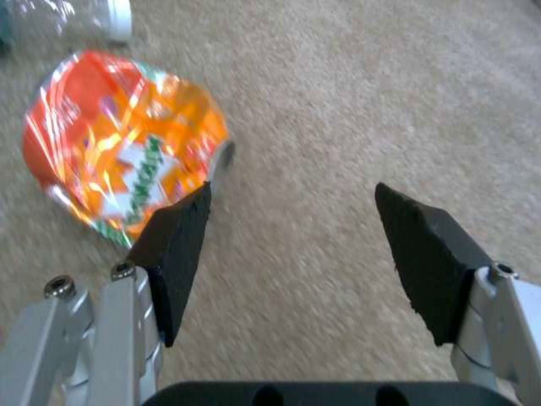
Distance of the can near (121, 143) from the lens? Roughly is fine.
0.16 meters

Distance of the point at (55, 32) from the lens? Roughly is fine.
0.23 meters

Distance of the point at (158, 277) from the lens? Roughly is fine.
0.08 meters

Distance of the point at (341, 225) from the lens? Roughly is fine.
0.21 meters

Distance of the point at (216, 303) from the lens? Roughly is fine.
0.16 meters

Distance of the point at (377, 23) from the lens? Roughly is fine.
0.42 meters

